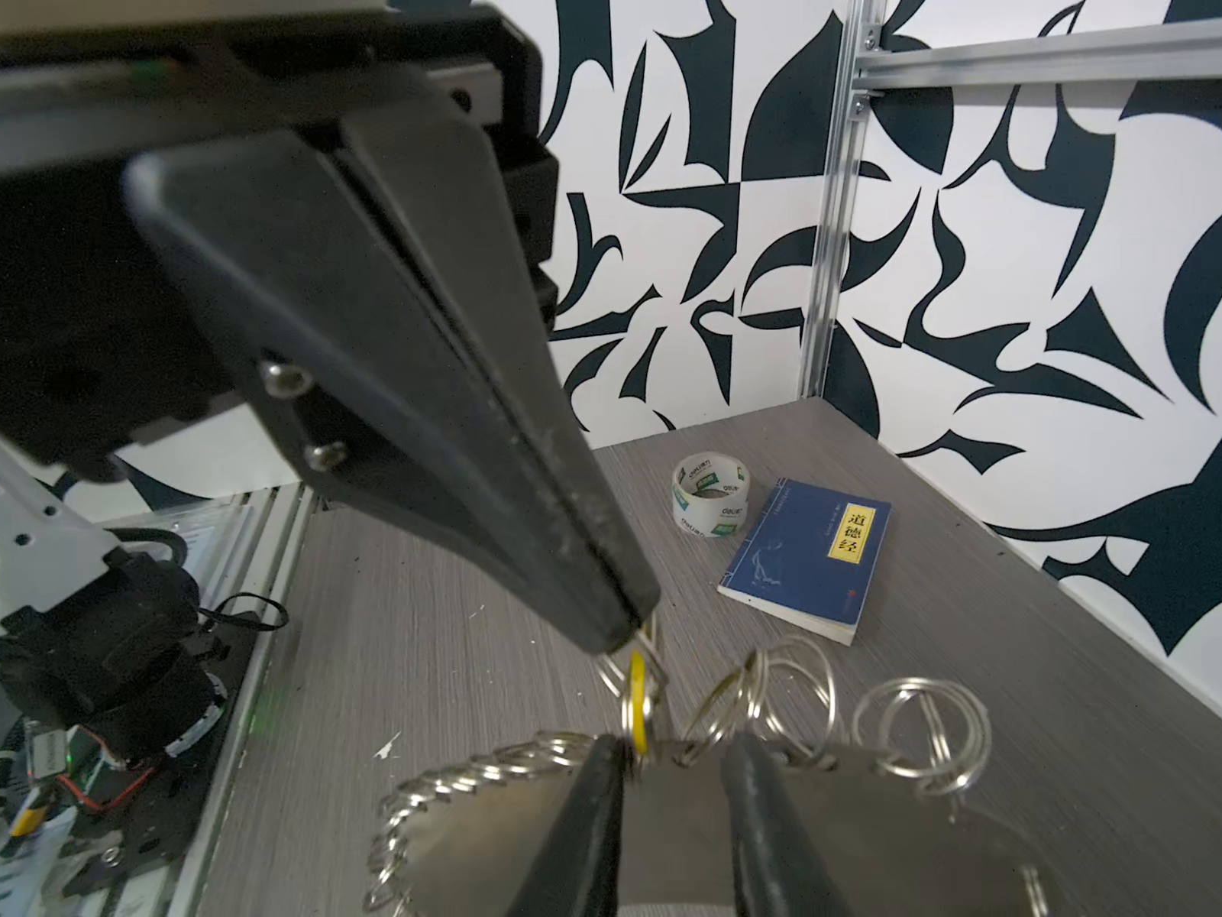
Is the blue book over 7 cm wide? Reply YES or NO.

YES

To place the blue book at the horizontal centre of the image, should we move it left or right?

left

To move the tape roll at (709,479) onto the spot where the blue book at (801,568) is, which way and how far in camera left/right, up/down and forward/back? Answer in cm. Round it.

8 to the right, 8 down, 11 back

